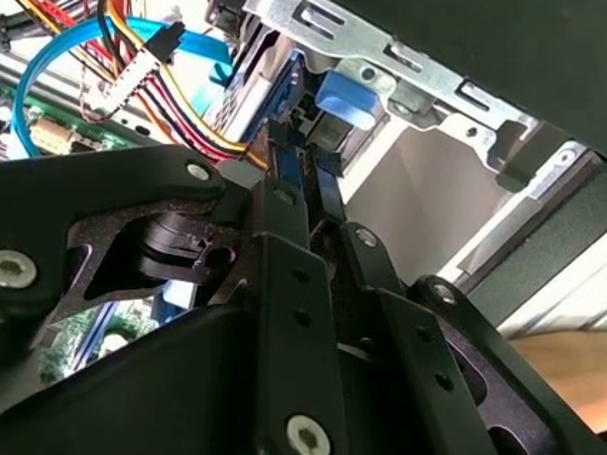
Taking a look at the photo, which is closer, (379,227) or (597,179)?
(597,179)

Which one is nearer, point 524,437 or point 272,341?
point 272,341

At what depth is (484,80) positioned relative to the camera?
0.142 metres

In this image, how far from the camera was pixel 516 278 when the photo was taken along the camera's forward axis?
0.596 ft

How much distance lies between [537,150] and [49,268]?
13.4cm

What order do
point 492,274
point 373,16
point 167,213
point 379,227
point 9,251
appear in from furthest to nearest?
point 379,227, point 492,274, point 373,16, point 167,213, point 9,251

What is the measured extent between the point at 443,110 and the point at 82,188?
11.1cm

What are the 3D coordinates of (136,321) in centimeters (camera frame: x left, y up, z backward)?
(12.4, -7.0, -41.2)

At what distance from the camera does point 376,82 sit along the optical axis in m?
0.155

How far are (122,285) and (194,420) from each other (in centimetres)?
4.6

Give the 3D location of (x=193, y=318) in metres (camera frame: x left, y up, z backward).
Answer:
(0.016, -0.014, -0.084)

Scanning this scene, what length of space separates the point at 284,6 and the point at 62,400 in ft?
0.333

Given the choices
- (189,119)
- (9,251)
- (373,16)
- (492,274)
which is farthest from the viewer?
(492,274)

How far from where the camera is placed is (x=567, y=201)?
16.6 cm

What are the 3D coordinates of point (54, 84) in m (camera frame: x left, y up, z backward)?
(0.140, 0.080, -0.303)

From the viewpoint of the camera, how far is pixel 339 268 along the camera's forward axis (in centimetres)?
12.2

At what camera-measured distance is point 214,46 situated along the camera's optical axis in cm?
20.1

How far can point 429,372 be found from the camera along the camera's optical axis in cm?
8.9

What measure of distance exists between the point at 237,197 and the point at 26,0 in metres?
0.156

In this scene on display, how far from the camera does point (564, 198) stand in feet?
0.546

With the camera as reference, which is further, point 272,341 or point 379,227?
point 379,227

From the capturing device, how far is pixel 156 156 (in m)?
0.103
